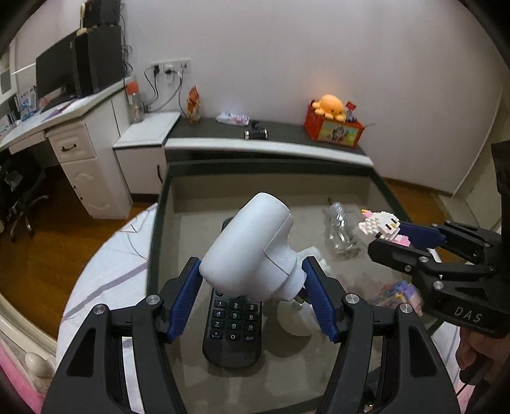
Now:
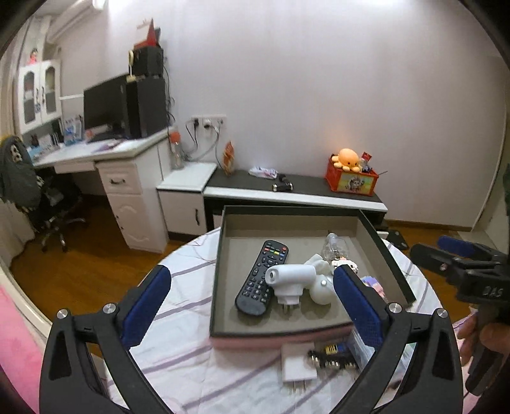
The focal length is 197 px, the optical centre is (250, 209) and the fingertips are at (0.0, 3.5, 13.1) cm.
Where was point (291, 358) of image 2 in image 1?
out of view
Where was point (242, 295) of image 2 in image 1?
[210, 338]
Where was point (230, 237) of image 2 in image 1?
[182, 212]
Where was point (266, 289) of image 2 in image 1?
[248, 316]
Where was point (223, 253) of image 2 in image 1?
[165, 244]
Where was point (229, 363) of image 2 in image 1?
out of view
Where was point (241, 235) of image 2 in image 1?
[197, 208]
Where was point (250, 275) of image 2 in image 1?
[213, 294]
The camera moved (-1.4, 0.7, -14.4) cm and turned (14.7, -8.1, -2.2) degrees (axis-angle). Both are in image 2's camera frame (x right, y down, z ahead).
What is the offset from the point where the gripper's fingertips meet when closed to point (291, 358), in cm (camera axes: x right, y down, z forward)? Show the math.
In image 1: out of view, so can't triangulate
Depth: about 17.7 cm
Right of the camera: about 4.8 cm
Down from the camera: about 17.3 cm
From the fingertips = (right, down, depth) - fingertips = (4.8, 17.3, 17.7) - (0.0, 3.5, 13.1) = (4.8, 13.8, 4.6) cm
Between the fingers? no
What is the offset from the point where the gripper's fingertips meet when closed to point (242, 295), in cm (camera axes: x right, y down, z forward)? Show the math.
In image 1: (210, 338)
Lens distortion: large, but it mostly cancels out here
Corrected for the turn = (210, 338) rotated by (-14.7, 8.1, 2.2) degrees = (225, 421)
Disparity in y = 421 - 295 = 126 px
Pixels from centre = 421 - 209 = 212 px
Depth = (focal length * move down - pixels from centre * move ahead) / disparity = (197 * 0.7 - 212 * (-14.4)) / 126 = (137.9 - (-3052.8)) / 126 = 3190.7 / 126 = 25.3 cm
Right of the camera: about -1.1 cm
Down from the camera: about 11.8 cm
From the fingertips = (right, down, depth) - fingertips = (-1.1, 11.8, 25.3) - (0.0, 3.5, 13.1) = (-1.1, 8.3, 12.2) cm
Between the fingers? no
